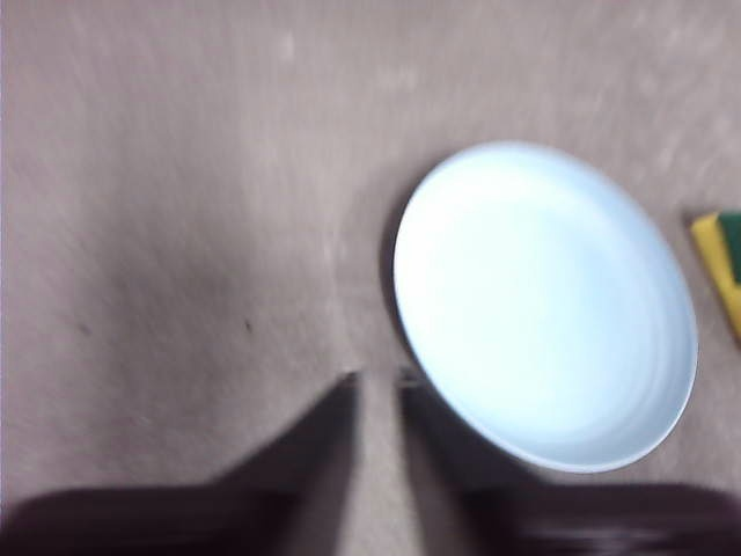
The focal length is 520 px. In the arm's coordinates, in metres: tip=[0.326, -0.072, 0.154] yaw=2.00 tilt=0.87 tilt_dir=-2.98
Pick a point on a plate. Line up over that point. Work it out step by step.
Plate: at (544, 300)
Where the gripper would land: (293, 463)
Offset right in the picture ≈ 0.152 m
Offset up in the picture ≈ 0.102 m
Picture right, in the arm's axes = (cos(yaw), sin(yaw)) = (cos(2.00), sin(2.00)) = (-0.416, 0.909)
Picture up, in the arm's axes = (-sin(yaw), cos(yaw)) = (-0.909, -0.416)
Move = offset right · picture right + offset up · picture up = 0.152 · (-0.416, 0.909) + 0.102 · (-0.909, -0.416) = (-0.156, 0.096) m
Goal = tip + move = (0.326, -0.072) + (-0.156, 0.096) = (0.170, 0.024) m
Distance to move = √((-0.156)² + 0.096²) = 0.183 m
Already lined up (within 0.02 m)? 0.183 ≥ 0.02, so no
